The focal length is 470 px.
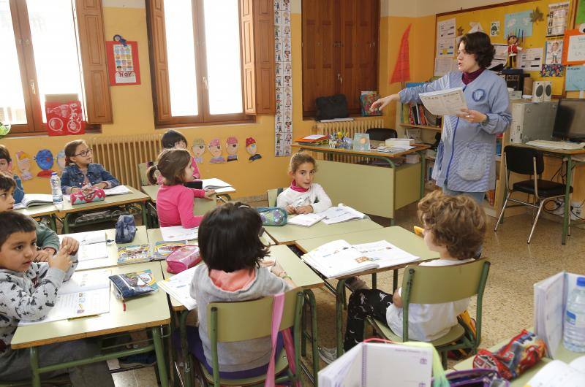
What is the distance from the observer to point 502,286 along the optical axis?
11.3 feet

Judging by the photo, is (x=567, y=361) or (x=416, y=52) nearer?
(x=567, y=361)

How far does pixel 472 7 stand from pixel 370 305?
15.7 feet

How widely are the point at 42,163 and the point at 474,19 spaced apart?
5.15m

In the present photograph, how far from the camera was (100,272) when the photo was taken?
2.07 meters

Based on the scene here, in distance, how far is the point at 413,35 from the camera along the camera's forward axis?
6578 mm

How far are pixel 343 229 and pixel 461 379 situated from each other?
1613mm

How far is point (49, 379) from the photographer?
176 cm

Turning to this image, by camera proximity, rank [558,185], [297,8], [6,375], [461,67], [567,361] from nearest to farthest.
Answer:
[567,361] → [6,375] → [461,67] → [558,185] → [297,8]

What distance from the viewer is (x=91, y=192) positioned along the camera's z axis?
3475 mm

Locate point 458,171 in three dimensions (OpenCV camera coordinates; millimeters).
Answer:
(1049, -141, 2949)

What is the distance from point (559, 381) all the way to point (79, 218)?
3299 mm

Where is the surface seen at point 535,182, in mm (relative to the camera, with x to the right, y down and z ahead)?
(2190, -96, 4215)

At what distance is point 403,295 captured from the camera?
5.93 feet

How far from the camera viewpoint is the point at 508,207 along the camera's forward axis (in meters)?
4.93

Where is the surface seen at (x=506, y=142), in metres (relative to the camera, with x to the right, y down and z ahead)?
(2.19, -0.52, 4.79)

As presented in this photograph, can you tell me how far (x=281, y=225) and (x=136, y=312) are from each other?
3.87 ft

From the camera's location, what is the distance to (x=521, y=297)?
129 inches

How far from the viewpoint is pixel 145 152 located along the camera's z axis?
17.2 feet

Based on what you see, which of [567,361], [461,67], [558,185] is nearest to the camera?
[567,361]

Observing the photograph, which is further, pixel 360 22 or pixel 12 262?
pixel 360 22

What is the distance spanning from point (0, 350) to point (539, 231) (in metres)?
4.54

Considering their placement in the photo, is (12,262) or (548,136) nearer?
(12,262)
